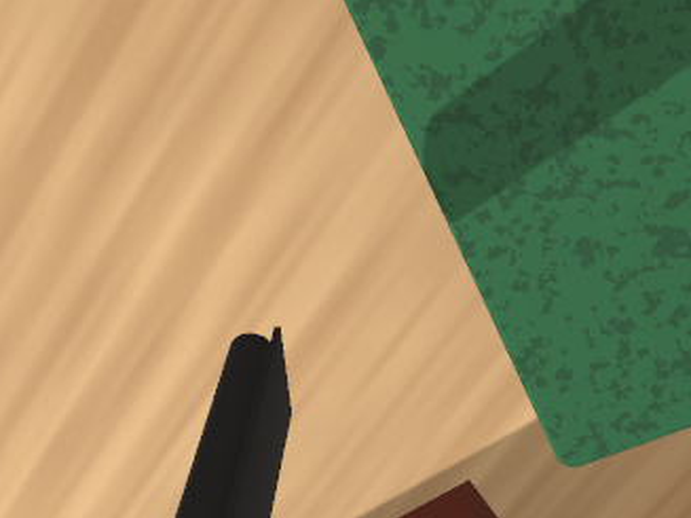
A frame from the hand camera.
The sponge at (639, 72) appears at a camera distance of 12.2 cm.
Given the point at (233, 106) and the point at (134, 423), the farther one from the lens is the point at (134, 423).
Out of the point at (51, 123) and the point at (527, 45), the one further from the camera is the point at (51, 123).
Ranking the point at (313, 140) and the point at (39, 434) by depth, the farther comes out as the point at (39, 434).
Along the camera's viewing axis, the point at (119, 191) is 16.6 cm out.
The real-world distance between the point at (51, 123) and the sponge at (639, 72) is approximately 10.3 cm.
